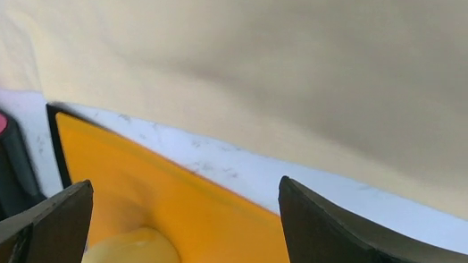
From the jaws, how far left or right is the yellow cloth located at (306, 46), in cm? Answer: Roughly 5.6 centimetres right.
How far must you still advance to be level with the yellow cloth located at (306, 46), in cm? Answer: 5.6 centimetres in the pointing direction.
